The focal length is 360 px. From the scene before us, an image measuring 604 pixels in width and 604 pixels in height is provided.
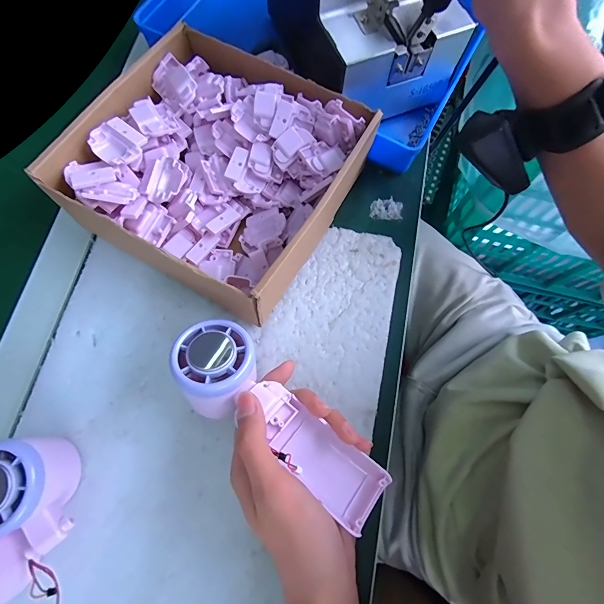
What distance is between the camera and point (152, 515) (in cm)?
25.8

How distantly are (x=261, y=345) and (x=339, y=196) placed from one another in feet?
0.51

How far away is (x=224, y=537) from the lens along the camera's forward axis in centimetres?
25.9

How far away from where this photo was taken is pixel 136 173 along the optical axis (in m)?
0.30

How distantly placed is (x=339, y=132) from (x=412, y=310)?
264mm

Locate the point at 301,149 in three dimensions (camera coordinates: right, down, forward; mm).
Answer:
(0, -128, 298)

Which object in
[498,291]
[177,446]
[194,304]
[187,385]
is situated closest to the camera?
[187,385]

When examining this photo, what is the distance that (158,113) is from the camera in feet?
1.00

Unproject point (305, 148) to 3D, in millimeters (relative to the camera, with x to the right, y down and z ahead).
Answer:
(3, -130, 302)

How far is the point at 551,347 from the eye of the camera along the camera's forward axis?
1.289 ft

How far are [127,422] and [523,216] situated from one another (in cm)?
54.7

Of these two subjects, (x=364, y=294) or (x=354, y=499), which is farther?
(x=364, y=294)

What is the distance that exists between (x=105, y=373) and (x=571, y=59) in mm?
390

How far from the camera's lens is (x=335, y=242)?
327mm

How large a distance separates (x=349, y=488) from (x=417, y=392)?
232 mm

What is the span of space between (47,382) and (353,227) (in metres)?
0.29

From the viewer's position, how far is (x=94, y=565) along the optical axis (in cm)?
24.0

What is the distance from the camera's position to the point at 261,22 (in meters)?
0.40

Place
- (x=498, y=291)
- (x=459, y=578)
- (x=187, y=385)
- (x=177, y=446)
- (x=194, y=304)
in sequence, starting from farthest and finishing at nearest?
(x=498, y=291), (x=459, y=578), (x=194, y=304), (x=177, y=446), (x=187, y=385)

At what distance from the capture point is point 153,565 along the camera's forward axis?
25.2cm

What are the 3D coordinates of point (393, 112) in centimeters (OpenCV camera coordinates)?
(9.1, -19.0, 35.7)

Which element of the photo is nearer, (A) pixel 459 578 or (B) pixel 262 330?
(B) pixel 262 330
